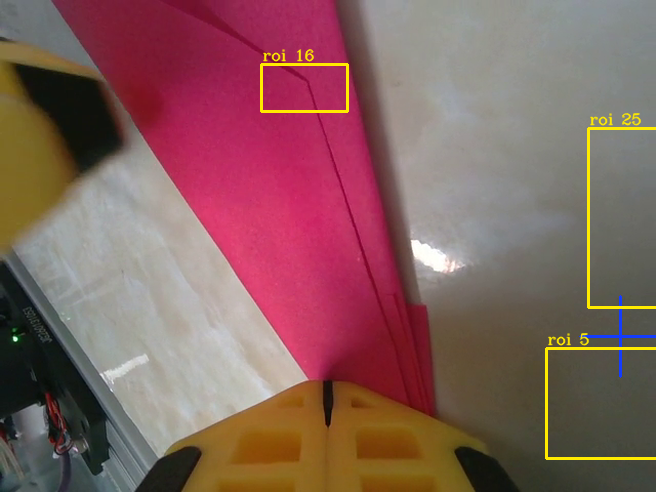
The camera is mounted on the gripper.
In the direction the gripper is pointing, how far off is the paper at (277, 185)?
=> About 1.2 centimetres, forward only.
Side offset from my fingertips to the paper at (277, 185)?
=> Best guess: 1.1 centimetres to the left.
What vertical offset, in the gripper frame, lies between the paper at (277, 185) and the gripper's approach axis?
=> 4.8 centimetres up relative to the gripper axis.
